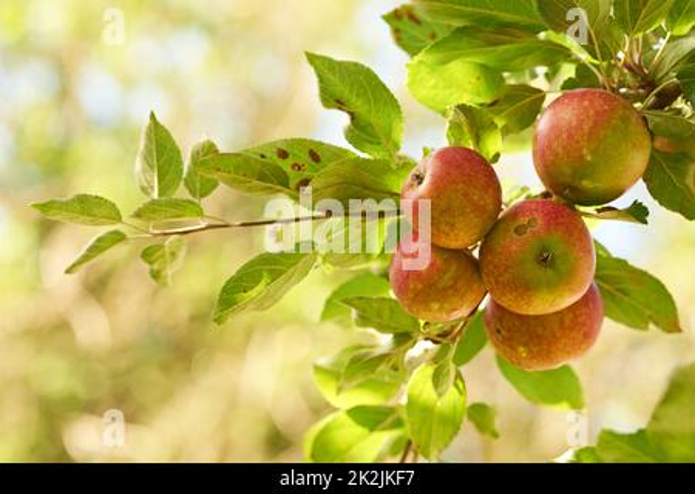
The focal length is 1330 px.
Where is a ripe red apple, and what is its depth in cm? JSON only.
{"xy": [590, 147], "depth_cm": 73.9}
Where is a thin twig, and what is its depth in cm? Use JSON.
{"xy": [249, 224], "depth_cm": 80.3}
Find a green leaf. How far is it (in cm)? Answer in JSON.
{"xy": [494, 50], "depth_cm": 80.7}
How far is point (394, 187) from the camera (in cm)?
77.8
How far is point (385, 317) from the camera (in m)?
0.811
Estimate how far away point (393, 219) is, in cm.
80.8
